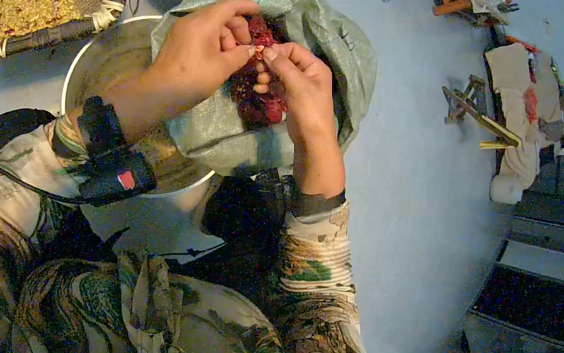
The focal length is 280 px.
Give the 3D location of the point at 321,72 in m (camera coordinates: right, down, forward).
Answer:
(0.047, -0.111, 0.289)

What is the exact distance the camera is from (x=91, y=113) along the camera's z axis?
0.20m

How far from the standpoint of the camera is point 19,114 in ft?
0.75

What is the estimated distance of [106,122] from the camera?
20.3 cm

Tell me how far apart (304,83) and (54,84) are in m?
0.35

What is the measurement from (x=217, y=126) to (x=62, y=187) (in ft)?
0.90

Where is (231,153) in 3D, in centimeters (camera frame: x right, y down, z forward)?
(-7.3, -3.4, 40.1)

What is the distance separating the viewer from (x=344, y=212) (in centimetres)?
33.1

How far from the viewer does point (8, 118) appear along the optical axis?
216 mm

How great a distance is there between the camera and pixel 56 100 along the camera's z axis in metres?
0.29

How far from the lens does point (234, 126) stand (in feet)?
1.47

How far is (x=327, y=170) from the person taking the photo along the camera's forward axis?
31.2 cm

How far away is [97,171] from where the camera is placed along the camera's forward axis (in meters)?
0.20

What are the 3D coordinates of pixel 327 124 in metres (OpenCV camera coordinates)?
(0.050, -0.055, 0.297)
